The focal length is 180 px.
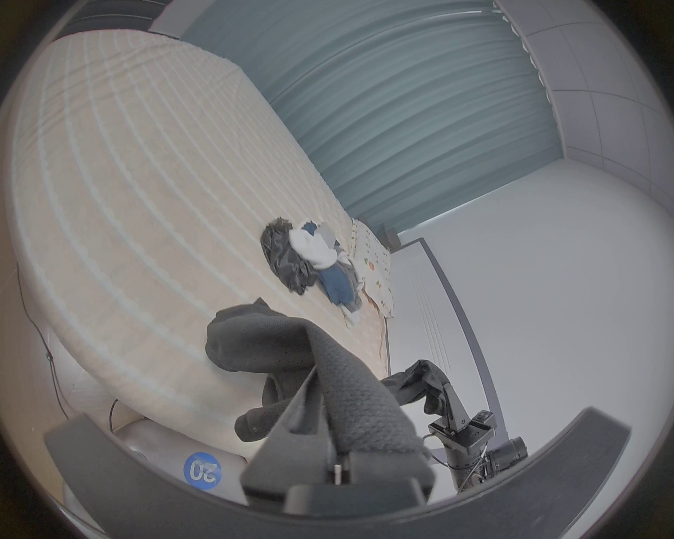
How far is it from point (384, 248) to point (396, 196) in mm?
552

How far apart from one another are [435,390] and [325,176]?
171.7 cm

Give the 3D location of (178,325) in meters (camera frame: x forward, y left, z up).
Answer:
(0.227, 0.252, -0.089)

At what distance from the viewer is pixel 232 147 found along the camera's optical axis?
19.44 inches

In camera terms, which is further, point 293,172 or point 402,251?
point 402,251

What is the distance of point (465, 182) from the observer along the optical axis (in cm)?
140.2

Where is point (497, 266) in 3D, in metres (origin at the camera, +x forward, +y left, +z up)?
(0.849, -0.943, 0.017)

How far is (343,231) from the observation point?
1.105 m

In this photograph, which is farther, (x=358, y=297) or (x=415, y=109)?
(x=415, y=109)

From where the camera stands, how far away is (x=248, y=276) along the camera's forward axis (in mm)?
395

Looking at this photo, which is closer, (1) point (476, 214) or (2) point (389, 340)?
(2) point (389, 340)

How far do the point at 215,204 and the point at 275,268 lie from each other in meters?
0.224

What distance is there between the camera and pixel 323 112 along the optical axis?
1.231m

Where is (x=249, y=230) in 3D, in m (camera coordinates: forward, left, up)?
(0.450, 0.232, 0.105)

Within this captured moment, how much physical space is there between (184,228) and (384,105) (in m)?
1.660

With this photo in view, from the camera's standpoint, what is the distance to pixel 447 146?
1.249 metres

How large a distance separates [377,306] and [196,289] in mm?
965

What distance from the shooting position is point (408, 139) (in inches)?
50.24

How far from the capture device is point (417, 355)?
2.554ft

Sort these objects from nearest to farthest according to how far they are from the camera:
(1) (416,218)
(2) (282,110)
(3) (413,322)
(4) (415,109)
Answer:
(3) (413,322) → (4) (415,109) → (2) (282,110) → (1) (416,218)

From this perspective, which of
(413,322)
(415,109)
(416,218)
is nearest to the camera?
(413,322)

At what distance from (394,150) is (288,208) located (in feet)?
4.081

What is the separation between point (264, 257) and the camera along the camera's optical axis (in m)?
0.466
